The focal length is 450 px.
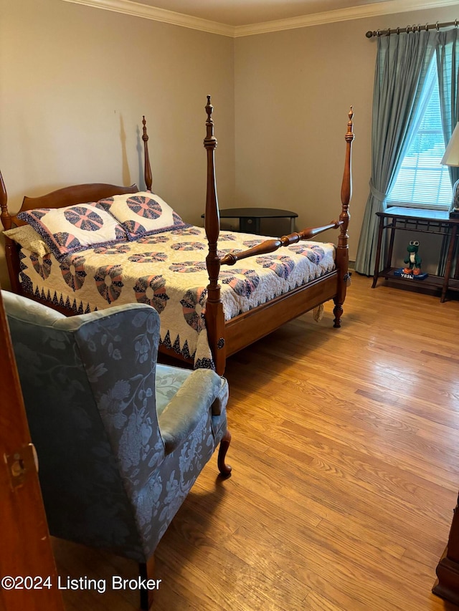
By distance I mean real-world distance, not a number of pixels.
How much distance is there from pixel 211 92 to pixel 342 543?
4.60m

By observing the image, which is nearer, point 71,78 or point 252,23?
point 71,78

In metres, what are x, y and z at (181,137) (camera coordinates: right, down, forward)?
(-0.50, -1.74, 4.64)

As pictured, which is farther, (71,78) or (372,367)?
(71,78)

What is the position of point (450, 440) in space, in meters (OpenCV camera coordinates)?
(1.08, 0.66, 2.19)

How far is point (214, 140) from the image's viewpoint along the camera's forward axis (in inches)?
78.7

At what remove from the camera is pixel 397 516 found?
175 centimetres

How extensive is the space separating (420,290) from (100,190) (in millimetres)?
3105

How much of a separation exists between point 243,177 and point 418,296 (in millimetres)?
2513

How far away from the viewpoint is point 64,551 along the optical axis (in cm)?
160

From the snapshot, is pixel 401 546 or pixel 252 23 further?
pixel 252 23

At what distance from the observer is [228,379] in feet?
9.09

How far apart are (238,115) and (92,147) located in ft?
6.75

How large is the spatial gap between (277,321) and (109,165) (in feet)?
7.59

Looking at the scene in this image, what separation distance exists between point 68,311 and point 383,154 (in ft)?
10.4

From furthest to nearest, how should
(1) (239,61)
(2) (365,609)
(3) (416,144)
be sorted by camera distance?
(1) (239,61)
(3) (416,144)
(2) (365,609)

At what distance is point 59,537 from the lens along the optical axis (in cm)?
142

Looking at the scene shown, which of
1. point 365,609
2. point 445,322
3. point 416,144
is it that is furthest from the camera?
point 416,144

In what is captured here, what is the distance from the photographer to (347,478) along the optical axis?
6.40 feet

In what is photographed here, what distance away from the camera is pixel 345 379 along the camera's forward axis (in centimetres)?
274

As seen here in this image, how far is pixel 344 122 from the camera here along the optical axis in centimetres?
451

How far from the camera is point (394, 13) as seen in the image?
12.9 ft

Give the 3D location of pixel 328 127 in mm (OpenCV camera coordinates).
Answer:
(1018, -1836, 4625)
